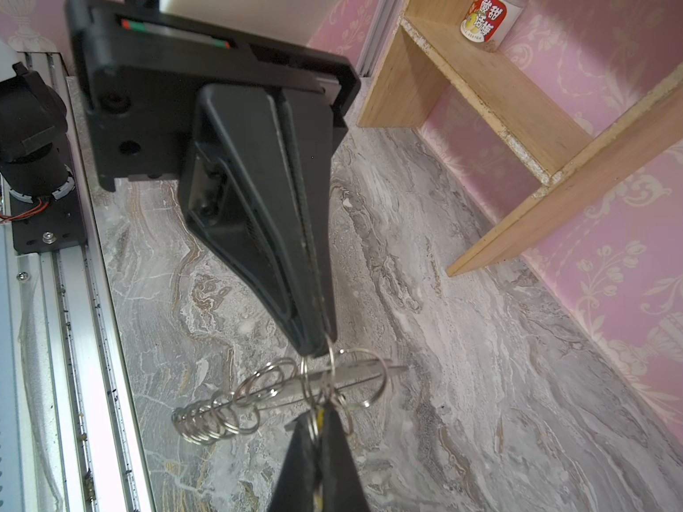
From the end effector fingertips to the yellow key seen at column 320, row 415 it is 1.1 cm.
